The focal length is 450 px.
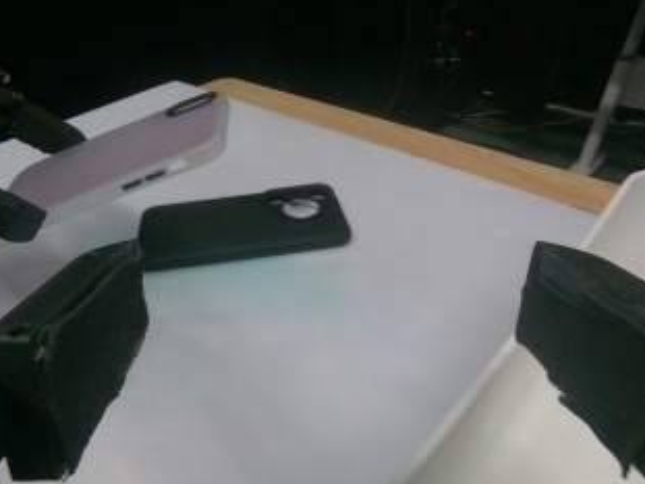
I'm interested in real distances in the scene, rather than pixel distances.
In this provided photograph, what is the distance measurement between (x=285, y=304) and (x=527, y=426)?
150mm

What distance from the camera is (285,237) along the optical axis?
0.335m

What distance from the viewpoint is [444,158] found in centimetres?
49.1

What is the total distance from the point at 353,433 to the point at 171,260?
175mm

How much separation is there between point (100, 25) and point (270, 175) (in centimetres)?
96.7

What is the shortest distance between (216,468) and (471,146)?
0.427m

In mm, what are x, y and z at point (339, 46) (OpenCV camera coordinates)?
(51, -630, 1459)

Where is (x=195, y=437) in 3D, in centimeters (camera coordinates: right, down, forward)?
(-6.4, 9.9, 22.3)

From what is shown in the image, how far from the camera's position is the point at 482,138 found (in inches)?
73.41

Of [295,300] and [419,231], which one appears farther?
[419,231]

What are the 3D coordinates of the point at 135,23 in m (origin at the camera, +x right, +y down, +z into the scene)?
(-0.506, -0.591, 1.175)

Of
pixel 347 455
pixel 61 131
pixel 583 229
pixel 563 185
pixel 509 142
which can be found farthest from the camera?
pixel 509 142

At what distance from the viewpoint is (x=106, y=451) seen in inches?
8.53

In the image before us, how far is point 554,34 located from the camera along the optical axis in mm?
1485

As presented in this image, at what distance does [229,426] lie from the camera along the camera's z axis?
228mm

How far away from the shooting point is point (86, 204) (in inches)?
8.56

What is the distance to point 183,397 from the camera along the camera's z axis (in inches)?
9.47

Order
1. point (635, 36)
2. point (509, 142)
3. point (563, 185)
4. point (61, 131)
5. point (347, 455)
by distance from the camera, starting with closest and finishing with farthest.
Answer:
point (347, 455), point (61, 131), point (563, 185), point (635, 36), point (509, 142)

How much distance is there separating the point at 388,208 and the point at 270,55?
133.2 centimetres

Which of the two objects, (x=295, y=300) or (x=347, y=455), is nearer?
(x=347, y=455)

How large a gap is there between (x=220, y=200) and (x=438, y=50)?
5.456 ft

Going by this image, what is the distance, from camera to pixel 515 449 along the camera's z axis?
22.0cm

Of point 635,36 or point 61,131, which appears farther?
point 635,36
